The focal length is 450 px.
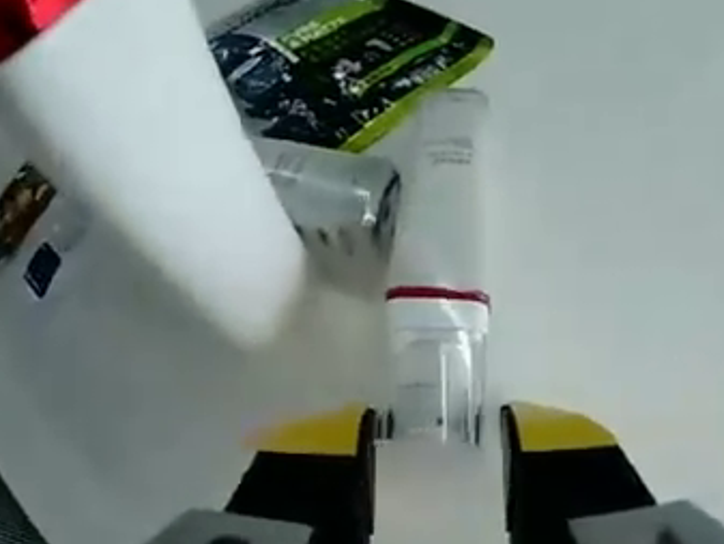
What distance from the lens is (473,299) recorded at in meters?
0.117

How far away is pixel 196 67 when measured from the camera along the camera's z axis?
0.074m

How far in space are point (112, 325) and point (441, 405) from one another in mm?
131

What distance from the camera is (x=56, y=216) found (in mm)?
196

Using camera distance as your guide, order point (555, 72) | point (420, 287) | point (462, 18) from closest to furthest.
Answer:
point (420, 287), point (555, 72), point (462, 18)

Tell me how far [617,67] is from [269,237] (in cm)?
18.5

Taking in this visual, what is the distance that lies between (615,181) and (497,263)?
0.061 metres

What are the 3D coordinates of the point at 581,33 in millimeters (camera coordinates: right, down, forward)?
(114, -127, 197)

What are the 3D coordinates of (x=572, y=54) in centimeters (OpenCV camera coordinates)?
(10.3, -10.8, 18.9)

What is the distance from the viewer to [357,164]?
144 millimetres

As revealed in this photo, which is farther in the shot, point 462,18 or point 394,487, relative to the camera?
point 462,18

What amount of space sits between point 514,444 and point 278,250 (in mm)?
79

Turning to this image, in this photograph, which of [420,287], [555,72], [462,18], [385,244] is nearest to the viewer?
[420,287]

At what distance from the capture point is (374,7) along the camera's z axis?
0.744 feet

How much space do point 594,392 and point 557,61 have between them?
0.518ft

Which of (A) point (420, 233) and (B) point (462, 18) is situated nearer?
(A) point (420, 233)

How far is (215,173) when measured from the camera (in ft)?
0.296

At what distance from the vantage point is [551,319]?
0.442 feet

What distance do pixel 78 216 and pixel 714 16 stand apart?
395 millimetres

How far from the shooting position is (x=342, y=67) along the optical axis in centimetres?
20.3

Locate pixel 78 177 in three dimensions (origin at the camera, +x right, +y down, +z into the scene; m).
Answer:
(-0.052, -0.014, 0.069)

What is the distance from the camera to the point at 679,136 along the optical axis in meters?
0.157
